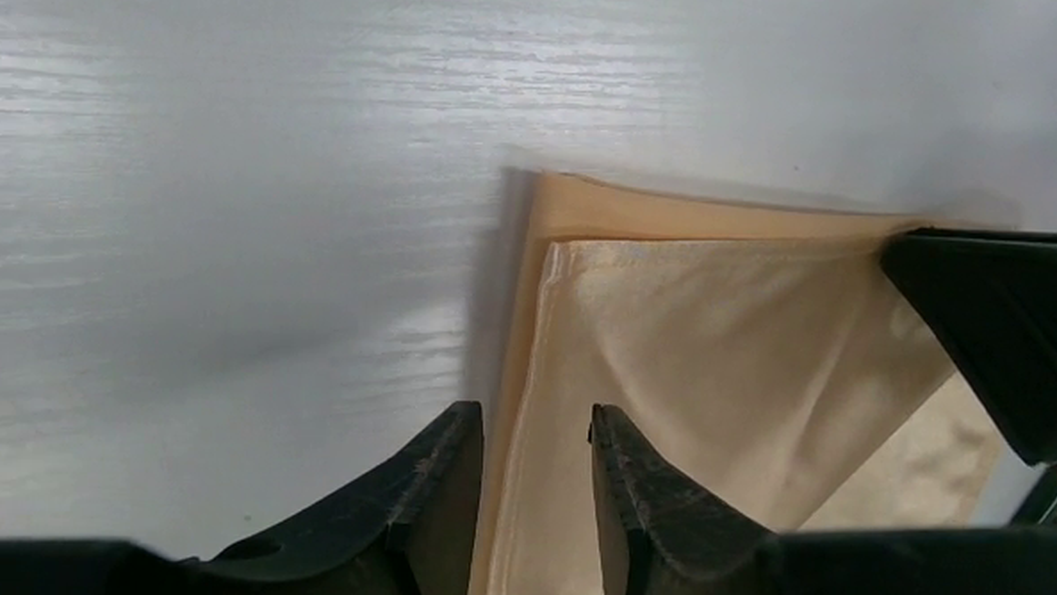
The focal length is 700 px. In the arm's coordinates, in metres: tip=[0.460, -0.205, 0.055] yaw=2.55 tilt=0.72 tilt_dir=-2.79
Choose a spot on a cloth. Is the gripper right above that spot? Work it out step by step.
Cloth: pixel (765, 357)
Going straight down, the gripper lands at: (469, 358)
Gap right in the picture ≈ 0.102 m
Gap up in the picture ≈ -0.018 m
Picture right, in the arm's axes = (cos(yaw), sin(yaw)) = (cos(2.55), sin(2.55)) = (-0.830, 0.558)
Picture up, in the arm's axes = (-sin(yaw), cos(yaw)) = (-0.558, -0.830)
Move = gap right × picture right + gap up × picture up = 0.102 × (-0.830, 0.558) + (-0.018) × (-0.558, -0.830) = (-0.075, 0.072) m
Goal = tip + move = (0.460, -0.205) + (-0.075, 0.072) = (0.385, -0.133) m
Distance to move = √((-0.075)² + 0.072²) = 0.104 m
Lined up (within 0.02 m)? 0.104 ≥ 0.02, so no
